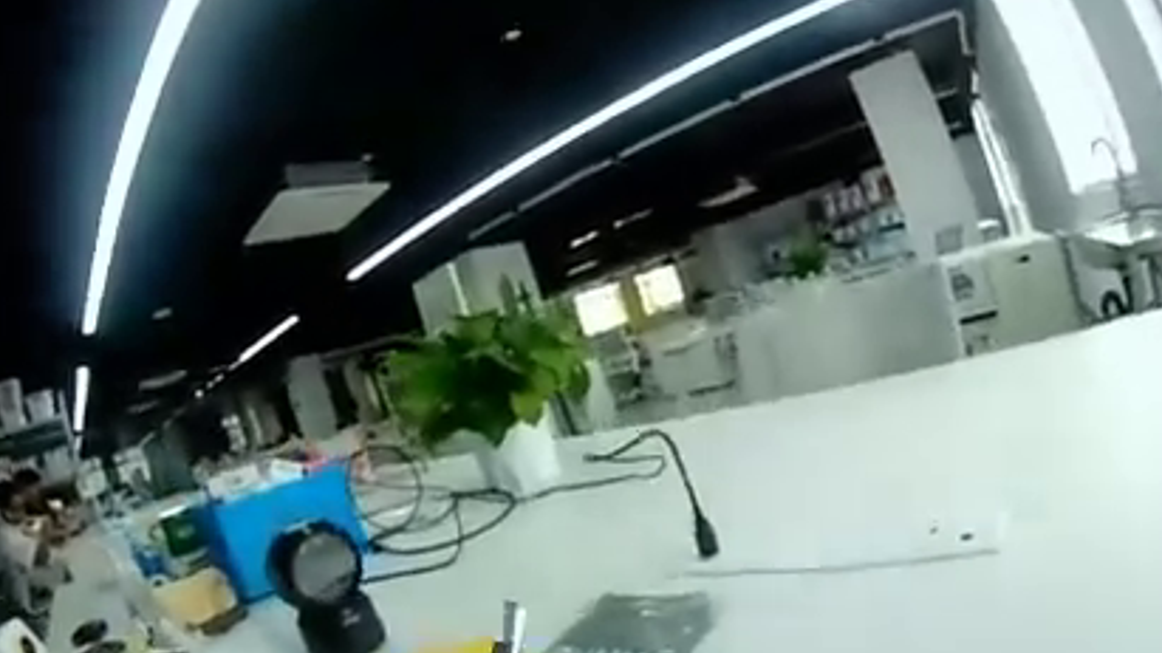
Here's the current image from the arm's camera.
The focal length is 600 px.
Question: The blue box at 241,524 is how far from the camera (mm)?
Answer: 752 millimeters

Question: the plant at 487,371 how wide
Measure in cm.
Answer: 18.8 centimeters

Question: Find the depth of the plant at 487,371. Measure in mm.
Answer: 952 millimeters

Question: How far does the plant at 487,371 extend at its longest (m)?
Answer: 0.315 meters

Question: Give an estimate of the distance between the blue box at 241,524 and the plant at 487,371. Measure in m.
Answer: 0.447 meters

